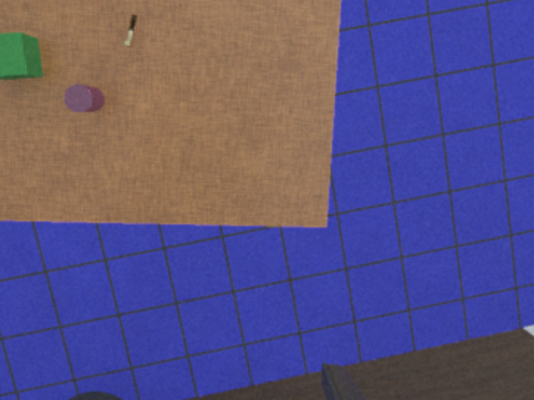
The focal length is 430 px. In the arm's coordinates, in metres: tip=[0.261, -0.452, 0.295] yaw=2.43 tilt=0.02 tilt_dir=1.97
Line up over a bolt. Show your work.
Bolt: at (130, 31)
Where the gripper would land: (206, 176)
Offset right in the picture ≈ -0.065 m
Offset up in the picture ≈ 0.130 m
Picture right, in the arm's axes = (cos(yaw), sin(yaw)) = (cos(2.43), sin(2.43)) = (-0.757, 0.653)
Picture up, in the arm's axes = (-sin(yaw), cos(yaw)) = (-0.653, -0.757)
Move = offset right × picture right + offset up × picture up = -0.065 × (-0.757, 0.653) + 0.130 × (-0.653, -0.757) = (-0.036, -0.141) m
Target = tip + move = (0.261, -0.452) + (-0.036, -0.141) = (0.225, -0.593) m
Length of the move = √((-0.036)² + (-0.141)²) = 0.146 m
Lined up already (within 0.02 m)? 0.146 ≥ 0.02, so no
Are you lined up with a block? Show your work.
Block: at (11, 56)
Where the gripper would land: (206, 176)
Offset right in the picture ≈ -0.155 m
Offset up in the picture ≈ 0.104 m
Picture right, in the arm's axes = (cos(yaw), sin(yaw)) = (cos(2.43), sin(2.43)) = (-0.757, 0.653)
Picture up, in the arm's axes = (-sin(yaw), cos(yaw)) = (-0.653, -0.757)
Move = offset right × picture right + offset up × picture up = -0.155 × (-0.757, 0.653) + 0.104 × (-0.653, -0.757) = (0.049, -0.180) m
Target = tip + move = (0.261, -0.452) + (0.049, -0.180) = (0.310, -0.632) m
Length of the move = √(0.049² + (-0.180)²) = 0.187 m
Lined up (within 0.02 m)? 0.187 ≥ 0.02, so no
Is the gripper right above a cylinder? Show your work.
Cylinder: at (83, 98)
Where the gripper would land: (206, 176)
Offset right in the picture ≈ -0.099 m
Offset up in the picture ≈ 0.072 m
Picture right, in the arm's axes = (cos(yaw), sin(yaw)) = (cos(2.43), sin(2.43)) = (-0.757, 0.653)
Picture up, in the arm's axes = (-sin(yaw), cos(yaw)) = (-0.653, -0.757)
Move = offset right × picture right + offset up × picture up = -0.099 × (-0.757, 0.653) + 0.072 × (-0.653, -0.757) = (0.028, -0.119) m
Target = tip + move = (0.261, -0.452) + (0.028, -0.119) = (0.289, -0.571) m
Length of the move = √(0.028² + (-0.119)²) = 0.122 m
Lined up (within 0.02 m)? 0.122 ≥ 0.02, so no
